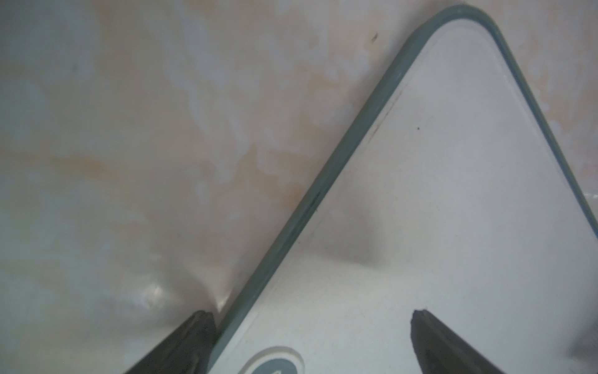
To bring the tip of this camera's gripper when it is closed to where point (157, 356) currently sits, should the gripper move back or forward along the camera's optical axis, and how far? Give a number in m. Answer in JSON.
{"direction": "back", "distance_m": 0.030}

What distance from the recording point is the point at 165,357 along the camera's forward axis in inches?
2.56

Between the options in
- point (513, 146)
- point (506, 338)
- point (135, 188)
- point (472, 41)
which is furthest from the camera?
point (506, 338)

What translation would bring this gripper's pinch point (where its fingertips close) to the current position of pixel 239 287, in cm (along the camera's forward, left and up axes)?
(0.4, 3.0, 0.8)

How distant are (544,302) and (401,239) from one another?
0.17m

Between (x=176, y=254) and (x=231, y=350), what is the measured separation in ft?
0.17

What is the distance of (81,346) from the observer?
8.4 centimetres

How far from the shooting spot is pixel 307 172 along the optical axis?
99 millimetres

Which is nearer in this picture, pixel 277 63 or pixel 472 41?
pixel 277 63

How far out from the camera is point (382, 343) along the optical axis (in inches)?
5.16

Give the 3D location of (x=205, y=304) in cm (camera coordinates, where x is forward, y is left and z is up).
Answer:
(9.6, 4.5, -4.9)

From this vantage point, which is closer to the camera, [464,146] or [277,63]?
[277,63]

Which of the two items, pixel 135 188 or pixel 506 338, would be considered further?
pixel 506 338

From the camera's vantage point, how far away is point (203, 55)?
0.259ft

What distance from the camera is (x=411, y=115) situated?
10.7 cm

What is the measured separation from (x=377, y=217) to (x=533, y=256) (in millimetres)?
148

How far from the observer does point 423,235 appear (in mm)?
123

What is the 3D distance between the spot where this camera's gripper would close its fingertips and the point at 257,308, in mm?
23

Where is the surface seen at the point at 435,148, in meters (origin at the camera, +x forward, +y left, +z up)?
(0.115, -0.073, 0.022)

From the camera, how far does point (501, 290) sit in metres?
0.15

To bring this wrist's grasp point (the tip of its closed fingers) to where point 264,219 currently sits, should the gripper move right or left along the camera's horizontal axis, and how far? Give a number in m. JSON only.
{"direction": "left", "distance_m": 0.018}

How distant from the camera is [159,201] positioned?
83mm

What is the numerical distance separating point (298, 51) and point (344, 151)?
0.04m

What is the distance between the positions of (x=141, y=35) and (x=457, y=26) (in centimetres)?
14.2

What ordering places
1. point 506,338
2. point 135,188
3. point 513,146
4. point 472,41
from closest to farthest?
point 135,188 → point 472,41 → point 513,146 → point 506,338

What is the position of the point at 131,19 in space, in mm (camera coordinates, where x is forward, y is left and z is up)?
(71, 58, 55)

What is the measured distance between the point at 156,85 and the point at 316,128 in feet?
0.21
